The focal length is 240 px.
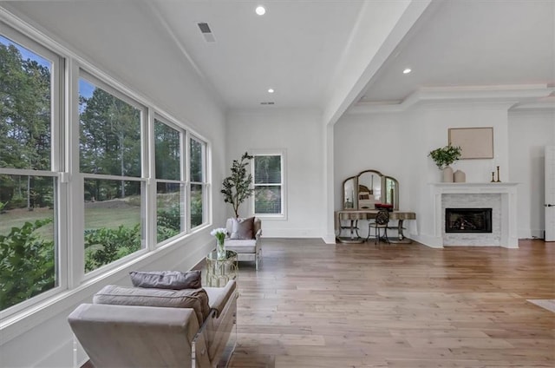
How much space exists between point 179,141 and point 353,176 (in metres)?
4.51

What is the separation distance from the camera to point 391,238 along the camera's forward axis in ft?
20.8

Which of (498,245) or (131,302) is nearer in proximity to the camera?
(131,302)

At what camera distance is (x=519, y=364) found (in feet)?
6.26

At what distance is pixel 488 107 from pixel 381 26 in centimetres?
507

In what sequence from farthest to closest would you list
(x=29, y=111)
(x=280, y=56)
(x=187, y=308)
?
(x=280, y=56)
(x=29, y=111)
(x=187, y=308)

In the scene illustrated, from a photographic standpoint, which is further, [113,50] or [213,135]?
[213,135]

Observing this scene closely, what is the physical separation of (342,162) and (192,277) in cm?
568

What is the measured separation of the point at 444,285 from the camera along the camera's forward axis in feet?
11.3

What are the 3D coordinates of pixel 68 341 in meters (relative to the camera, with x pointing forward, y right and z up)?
(1.71, -1.50, -1.13)

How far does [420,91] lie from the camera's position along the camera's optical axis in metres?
5.46

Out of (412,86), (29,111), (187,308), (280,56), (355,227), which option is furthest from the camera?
(355,227)

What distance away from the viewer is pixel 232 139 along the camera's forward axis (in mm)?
6738

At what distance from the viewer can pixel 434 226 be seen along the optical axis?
5.57 metres

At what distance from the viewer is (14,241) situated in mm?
1513

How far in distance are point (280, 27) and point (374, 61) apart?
1297 mm

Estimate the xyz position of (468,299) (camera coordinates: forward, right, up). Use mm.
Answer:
(2988, 2391, -1448)

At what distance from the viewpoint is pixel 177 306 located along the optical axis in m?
1.32

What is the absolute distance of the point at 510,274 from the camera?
3811 mm

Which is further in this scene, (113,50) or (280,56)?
(280,56)

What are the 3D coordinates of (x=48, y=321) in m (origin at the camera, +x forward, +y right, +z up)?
(1.58, -1.51, -0.91)

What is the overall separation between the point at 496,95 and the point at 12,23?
25.2 feet

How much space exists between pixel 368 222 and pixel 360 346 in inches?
188
